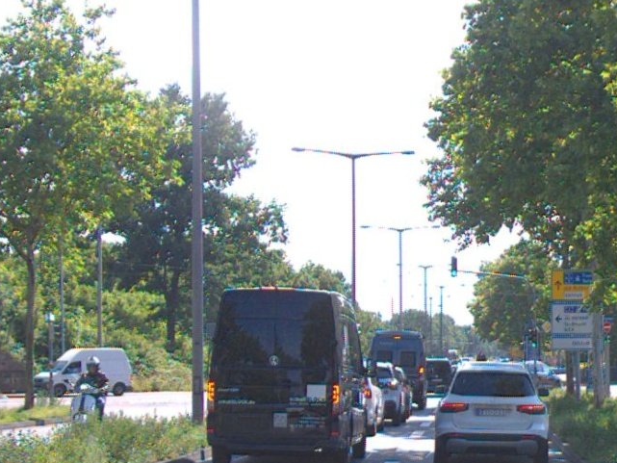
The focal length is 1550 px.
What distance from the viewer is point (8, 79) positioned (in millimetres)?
49285

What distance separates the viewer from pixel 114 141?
4891cm

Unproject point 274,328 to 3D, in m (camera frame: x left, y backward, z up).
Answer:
(0.47, -22.13, -1.31)

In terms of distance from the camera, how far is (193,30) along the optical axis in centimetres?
3077

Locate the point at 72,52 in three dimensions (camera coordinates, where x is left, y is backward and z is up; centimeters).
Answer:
(749, -5216, 546)

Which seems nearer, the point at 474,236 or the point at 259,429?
the point at 259,429

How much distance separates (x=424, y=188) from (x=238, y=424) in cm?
4014

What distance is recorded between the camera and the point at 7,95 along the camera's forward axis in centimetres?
4970

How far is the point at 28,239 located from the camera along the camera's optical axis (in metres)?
51.9

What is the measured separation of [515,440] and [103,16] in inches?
1264

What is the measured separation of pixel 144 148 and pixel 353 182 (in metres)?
17.2

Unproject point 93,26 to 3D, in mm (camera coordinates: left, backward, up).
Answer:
(6952, -53140, 6379)

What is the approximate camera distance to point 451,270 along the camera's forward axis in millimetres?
66918

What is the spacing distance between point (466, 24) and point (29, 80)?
2268 cm

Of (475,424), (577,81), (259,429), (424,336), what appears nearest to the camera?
(259,429)

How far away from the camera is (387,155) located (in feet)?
223

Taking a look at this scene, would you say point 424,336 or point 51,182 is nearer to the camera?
point 51,182

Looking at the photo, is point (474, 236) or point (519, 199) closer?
point (519, 199)

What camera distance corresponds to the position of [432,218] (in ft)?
199

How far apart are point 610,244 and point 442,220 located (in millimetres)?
25221

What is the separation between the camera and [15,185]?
49.3 meters

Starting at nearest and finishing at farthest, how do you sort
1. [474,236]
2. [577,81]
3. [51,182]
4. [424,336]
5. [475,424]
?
[475,424]
[577,81]
[51,182]
[424,336]
[474,236]

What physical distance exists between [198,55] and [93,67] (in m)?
19.4
